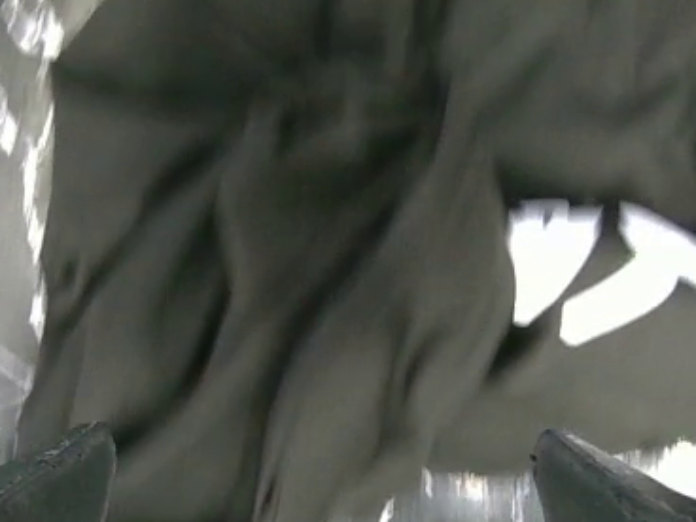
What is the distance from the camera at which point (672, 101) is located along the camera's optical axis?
0.22 meters

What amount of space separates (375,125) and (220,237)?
5.4 centimetres

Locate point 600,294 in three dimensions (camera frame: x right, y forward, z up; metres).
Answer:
(0.068, 0.201, -0.009)

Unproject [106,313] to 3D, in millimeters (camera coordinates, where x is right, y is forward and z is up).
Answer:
(-74, 226, -16)

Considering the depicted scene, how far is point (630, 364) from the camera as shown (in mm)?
222

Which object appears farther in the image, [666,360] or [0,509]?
[666,360]

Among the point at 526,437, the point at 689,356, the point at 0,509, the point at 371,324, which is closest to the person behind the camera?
the point at 0,509

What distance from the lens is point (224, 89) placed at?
0.21m

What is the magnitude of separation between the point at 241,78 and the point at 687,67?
0.406ft

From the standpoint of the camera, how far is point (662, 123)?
21.9 centimetres

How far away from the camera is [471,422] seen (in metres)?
0.24

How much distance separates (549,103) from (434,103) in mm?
34

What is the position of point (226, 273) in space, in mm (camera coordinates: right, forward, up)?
(-35, 213, -4)

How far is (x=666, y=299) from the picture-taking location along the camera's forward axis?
0.21 m

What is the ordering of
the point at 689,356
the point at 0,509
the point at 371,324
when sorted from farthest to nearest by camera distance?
the point at 689,356
the point at 371,324
the point at 0,509

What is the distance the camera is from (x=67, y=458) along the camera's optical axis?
0.12m

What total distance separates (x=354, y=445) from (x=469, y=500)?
10.2 cm

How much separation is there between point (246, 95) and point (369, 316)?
0.07 meters

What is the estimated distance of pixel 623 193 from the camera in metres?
0.21

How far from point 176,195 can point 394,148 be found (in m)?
0.06

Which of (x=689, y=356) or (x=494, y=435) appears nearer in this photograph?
(x=689, y=356)

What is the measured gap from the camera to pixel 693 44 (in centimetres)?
21.0

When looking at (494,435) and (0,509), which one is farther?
(494,435)
